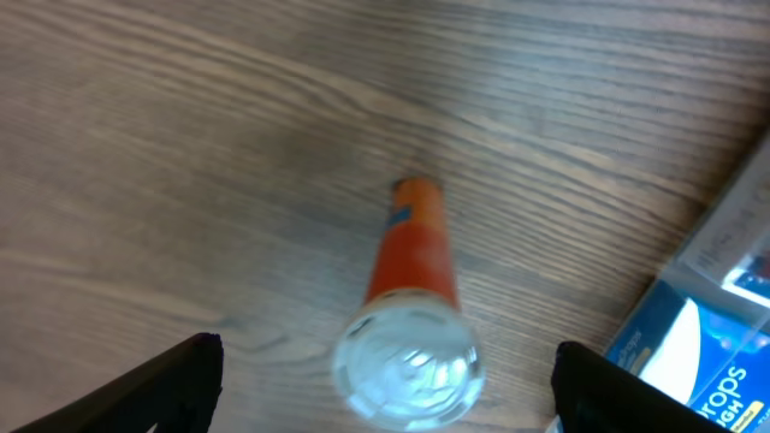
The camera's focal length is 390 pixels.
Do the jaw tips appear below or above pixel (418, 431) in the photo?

above

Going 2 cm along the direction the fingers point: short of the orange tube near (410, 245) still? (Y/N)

Y

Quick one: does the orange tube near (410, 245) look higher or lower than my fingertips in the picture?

higher

